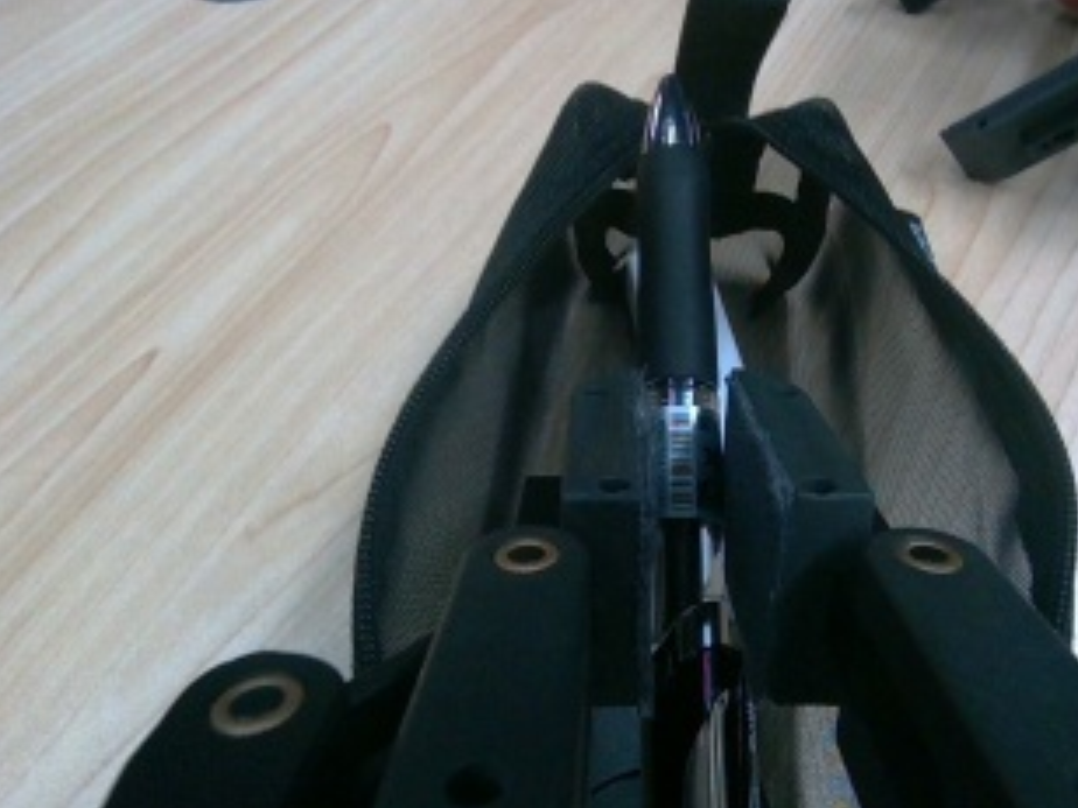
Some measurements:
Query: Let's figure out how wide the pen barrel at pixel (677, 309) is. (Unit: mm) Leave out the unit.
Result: 10
